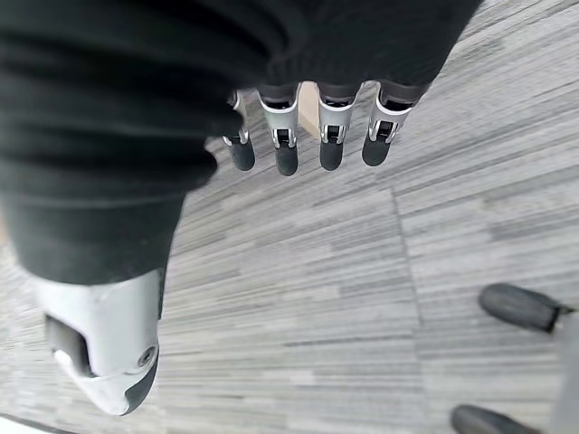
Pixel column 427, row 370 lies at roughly 0.541m from the camera.
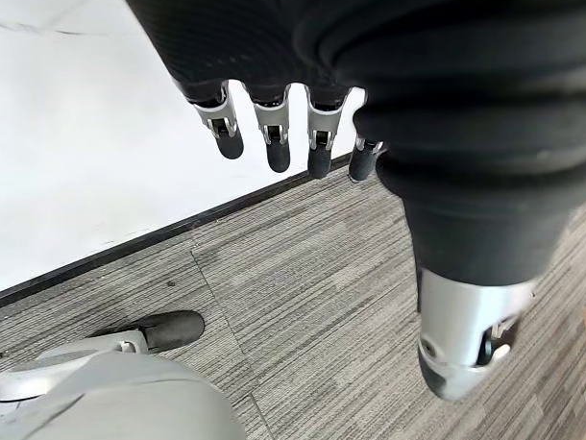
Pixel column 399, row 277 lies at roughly 0.750m from the camera.
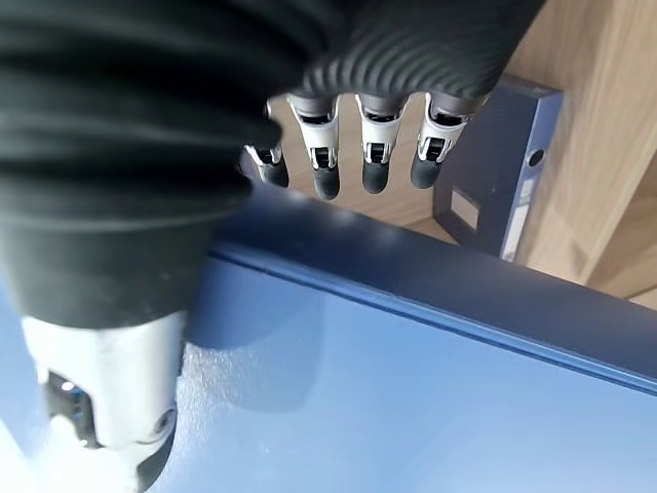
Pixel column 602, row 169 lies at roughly 0.363m from the camera.
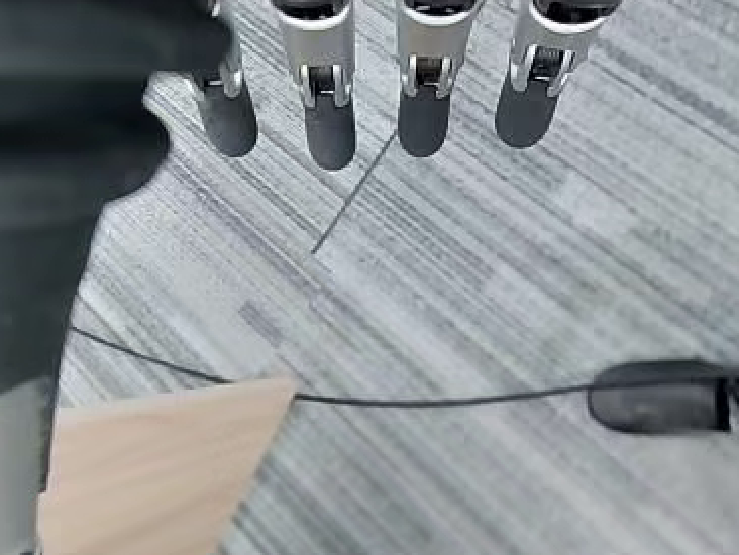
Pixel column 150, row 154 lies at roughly 0.073m from the camera.
